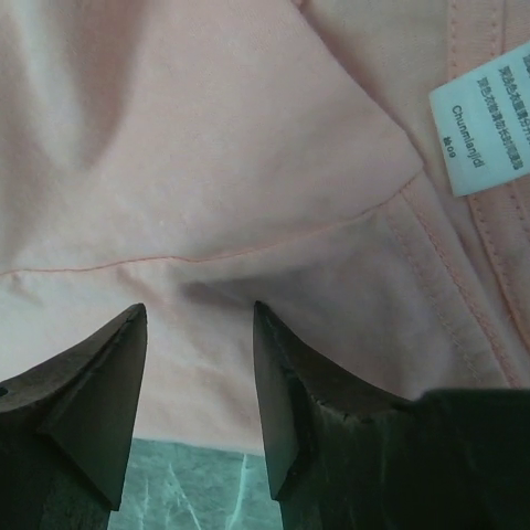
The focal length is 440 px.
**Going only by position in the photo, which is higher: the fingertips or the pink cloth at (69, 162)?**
the pink cloth at (69, 162)

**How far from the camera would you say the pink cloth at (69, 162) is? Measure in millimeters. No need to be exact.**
162

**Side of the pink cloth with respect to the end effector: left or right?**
left

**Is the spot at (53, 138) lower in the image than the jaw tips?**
no

